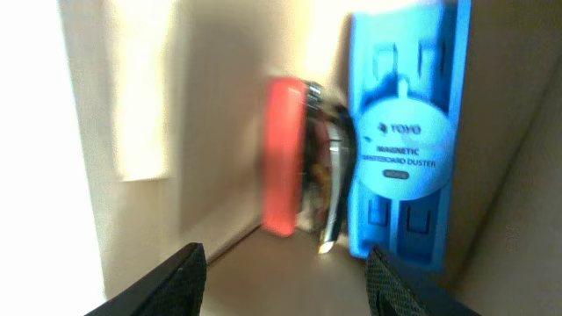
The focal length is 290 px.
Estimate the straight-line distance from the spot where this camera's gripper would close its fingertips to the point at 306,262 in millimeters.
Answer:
90

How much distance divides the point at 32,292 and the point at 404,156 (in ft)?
1.469

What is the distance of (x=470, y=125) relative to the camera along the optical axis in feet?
0.496

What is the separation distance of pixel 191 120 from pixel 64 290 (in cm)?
39.8

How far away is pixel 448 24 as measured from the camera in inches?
5.05

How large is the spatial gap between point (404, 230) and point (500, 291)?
0.177ft

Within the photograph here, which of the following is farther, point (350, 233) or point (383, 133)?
point (350, 233)

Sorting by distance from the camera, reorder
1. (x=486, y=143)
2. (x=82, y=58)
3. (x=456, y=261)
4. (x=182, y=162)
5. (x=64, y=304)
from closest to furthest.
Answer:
(x=182, y=162) < (x=486, y=143) < (x=456, y=261) < (x=82, y=58) < (x=64, y=304)

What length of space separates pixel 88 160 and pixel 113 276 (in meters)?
0.162

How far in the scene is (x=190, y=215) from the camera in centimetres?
14.1

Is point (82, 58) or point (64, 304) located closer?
point (82, 58)

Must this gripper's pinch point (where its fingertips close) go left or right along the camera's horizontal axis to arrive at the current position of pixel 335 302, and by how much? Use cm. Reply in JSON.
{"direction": "right", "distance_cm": 2.9}

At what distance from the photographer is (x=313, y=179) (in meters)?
0.171

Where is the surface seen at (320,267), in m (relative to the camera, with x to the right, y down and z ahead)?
(0.023, 0.067, 0.176)

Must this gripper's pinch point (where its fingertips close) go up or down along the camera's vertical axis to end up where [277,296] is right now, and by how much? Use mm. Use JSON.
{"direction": "down", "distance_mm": 41}

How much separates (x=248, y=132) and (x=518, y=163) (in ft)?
0.466

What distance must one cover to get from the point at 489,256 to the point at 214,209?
0.511 feet

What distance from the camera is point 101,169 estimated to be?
0.331m

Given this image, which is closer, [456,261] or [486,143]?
[486,143]

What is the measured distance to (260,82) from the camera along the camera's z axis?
0.510 ft

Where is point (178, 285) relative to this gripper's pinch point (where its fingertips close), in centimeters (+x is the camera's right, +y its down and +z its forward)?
(-2.6, -0.1, -2.2)

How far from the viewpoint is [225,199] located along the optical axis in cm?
16.0

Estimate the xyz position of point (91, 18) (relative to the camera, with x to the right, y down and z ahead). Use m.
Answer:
(-0.187, -0.137, 0.276)

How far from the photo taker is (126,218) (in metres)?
0.331

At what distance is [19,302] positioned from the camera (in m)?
0.335

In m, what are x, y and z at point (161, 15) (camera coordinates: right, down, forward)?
(-0.093, -0.109, 0.215)

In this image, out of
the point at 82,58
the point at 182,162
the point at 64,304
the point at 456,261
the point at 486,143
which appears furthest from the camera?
the point at 64,304
